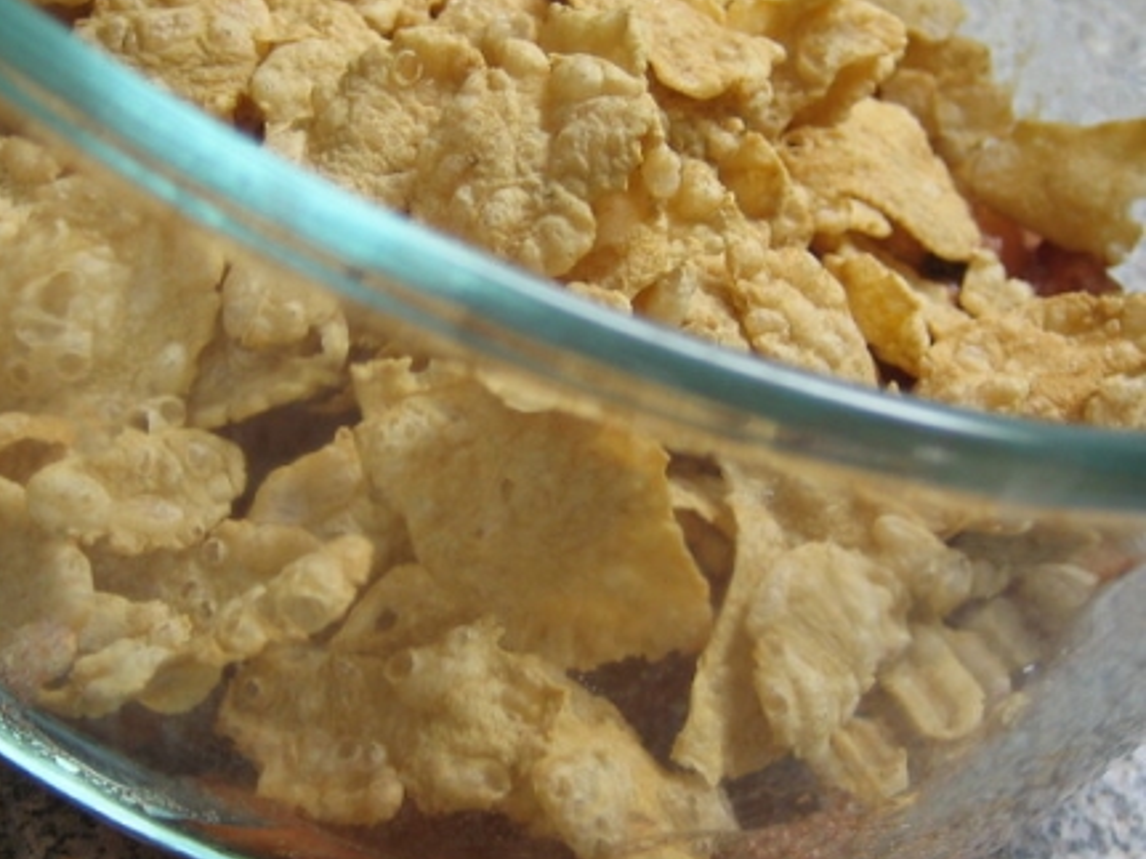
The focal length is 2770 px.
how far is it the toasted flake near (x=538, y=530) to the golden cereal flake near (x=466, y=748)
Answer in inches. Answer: That's roughly 0.8 in.
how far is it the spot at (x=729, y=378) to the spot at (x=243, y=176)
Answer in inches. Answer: That's roughly 1.4 in.
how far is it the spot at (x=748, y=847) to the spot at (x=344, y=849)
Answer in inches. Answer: That's roughly 1.3 in.
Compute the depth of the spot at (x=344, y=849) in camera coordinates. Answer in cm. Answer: 22.9 cm from the camera.
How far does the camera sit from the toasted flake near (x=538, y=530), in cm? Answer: 20.7 cm, roughly.
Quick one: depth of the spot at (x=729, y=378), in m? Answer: Maybe 0.185 m.
